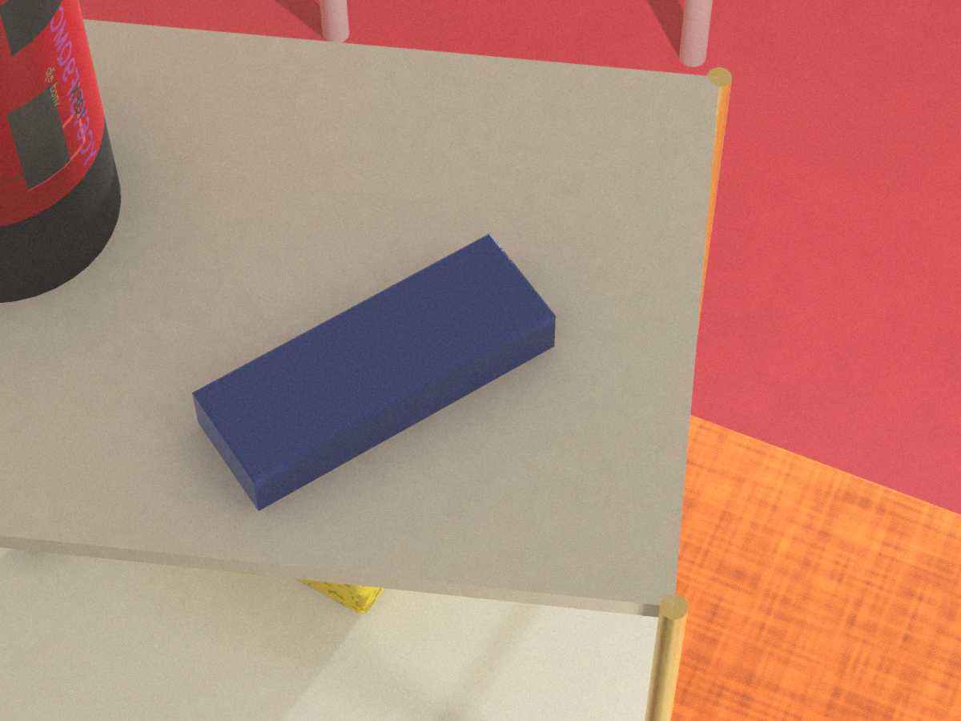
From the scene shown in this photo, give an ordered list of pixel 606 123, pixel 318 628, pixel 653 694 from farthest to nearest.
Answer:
pixel 318 628, pixel 606 123, pixel 653 694

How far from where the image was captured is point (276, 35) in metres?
2.541

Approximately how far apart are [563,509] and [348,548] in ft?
0.213

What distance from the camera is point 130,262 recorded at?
2.492 feet

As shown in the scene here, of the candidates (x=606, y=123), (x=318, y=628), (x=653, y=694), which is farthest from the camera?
(x=318, y=628)

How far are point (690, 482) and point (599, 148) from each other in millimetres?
613

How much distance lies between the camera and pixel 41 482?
2.353ft

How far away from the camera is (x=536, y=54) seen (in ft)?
8.284

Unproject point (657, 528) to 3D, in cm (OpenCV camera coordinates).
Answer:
(5.3, 5.0, 70.8)

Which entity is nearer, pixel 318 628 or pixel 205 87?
pixel 205 87

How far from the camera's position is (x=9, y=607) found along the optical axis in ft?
2.969

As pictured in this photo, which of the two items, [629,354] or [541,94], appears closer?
[629,354]

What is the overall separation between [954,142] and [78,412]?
1.852m

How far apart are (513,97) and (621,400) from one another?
0.122 metres

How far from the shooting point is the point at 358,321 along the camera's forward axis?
724 millimetres

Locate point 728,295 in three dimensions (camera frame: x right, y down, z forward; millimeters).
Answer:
(246, -65, 2362)

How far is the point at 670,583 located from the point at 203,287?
6.98 inches

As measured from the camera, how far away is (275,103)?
793mm

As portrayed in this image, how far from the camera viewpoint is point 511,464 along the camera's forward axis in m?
0.720

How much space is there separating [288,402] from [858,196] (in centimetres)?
178.1

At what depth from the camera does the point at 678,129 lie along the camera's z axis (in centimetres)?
78.7

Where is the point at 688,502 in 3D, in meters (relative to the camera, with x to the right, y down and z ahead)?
(0.119, 0.081, 1.367)
